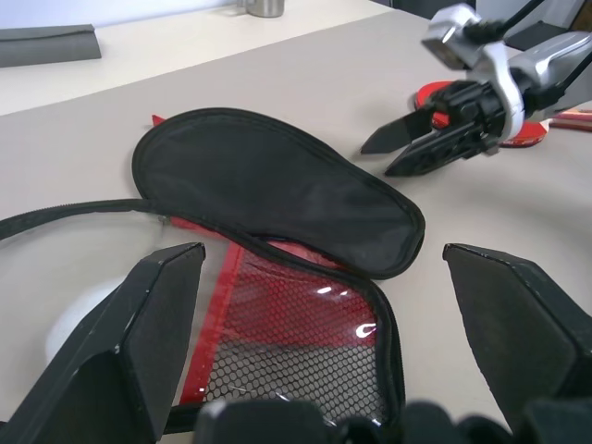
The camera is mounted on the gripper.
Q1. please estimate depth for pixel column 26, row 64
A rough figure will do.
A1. Around 46 cm.

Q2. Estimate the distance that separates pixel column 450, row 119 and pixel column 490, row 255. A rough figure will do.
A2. Roughly 24 cm.

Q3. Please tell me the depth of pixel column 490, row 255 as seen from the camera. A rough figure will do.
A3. The depth is 8 cm.

